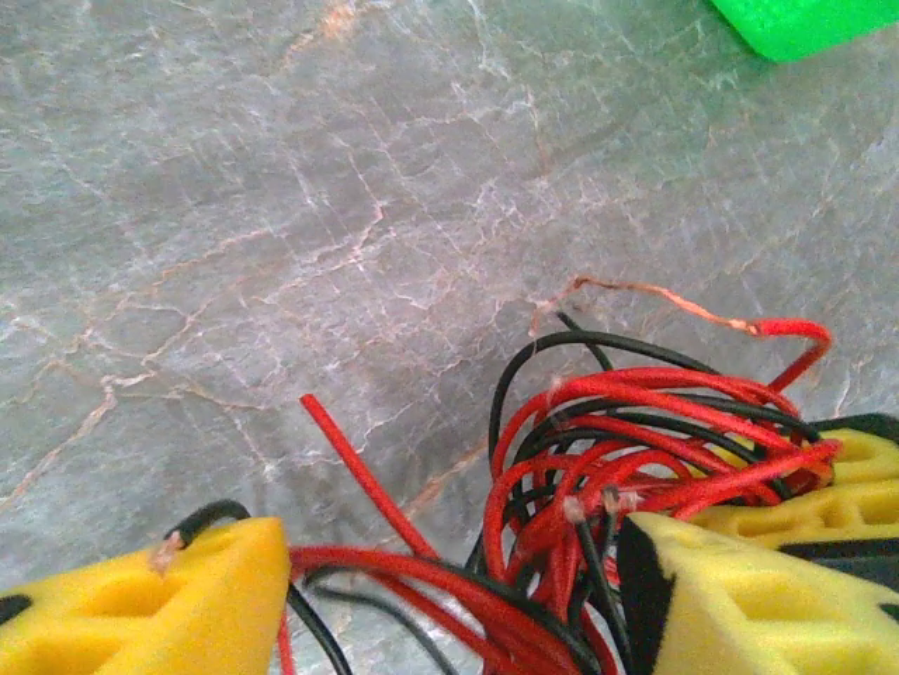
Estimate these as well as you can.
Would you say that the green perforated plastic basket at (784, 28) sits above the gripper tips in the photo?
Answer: Yes.
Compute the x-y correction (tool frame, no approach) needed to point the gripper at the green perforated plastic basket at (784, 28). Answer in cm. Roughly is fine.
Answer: The offset is 17 cm right and 9 cm up.
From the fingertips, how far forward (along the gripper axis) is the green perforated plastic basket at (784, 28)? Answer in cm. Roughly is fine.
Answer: About 25 cm.
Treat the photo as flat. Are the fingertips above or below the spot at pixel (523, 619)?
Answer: In the photo, the fingertips are above the spot at pixel (523, 619).
